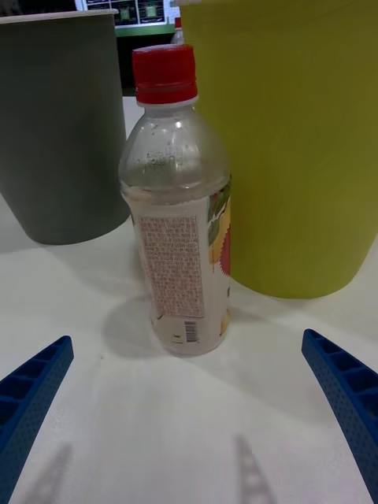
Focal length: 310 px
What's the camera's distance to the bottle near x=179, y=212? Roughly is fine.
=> 17 centimetres from the camera.
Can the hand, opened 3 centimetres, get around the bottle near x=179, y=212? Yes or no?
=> No
